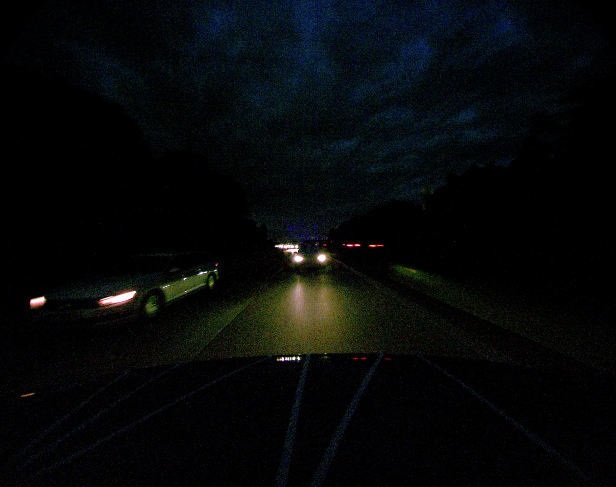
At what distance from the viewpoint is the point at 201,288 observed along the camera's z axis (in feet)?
21.9

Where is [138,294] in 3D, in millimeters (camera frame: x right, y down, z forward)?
(-3417, 961, 4338)

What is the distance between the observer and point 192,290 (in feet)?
19.9

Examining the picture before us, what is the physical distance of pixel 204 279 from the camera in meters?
6.75

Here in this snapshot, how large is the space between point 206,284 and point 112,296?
9.36 ft

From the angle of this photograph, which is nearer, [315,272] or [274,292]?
[274,292]

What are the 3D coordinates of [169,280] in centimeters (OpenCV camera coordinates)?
(-337, 84, 521)

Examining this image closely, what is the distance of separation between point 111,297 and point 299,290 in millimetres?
4943

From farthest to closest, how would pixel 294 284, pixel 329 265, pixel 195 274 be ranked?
1. pixel 329 265
2. pixel 294 284
3. pixel 195 274

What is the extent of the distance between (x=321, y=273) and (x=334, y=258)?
10.7 metres

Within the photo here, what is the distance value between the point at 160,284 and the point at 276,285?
4408 mm

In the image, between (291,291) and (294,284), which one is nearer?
(291,291)

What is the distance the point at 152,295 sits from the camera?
179 inches

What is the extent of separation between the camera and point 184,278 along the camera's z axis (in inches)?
228

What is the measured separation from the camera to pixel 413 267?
7014mm

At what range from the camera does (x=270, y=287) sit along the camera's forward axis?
8.41m

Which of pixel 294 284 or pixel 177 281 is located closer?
pixel 177 281

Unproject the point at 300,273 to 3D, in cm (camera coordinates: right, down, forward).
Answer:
(-48, 155, 1204)

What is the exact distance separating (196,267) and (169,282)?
1.60m

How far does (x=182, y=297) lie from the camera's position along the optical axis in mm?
5659

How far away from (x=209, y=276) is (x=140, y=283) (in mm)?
2439

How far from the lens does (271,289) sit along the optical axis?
8.02 metres

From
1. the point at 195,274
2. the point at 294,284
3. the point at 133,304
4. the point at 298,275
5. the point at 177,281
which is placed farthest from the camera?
the point at 298,275
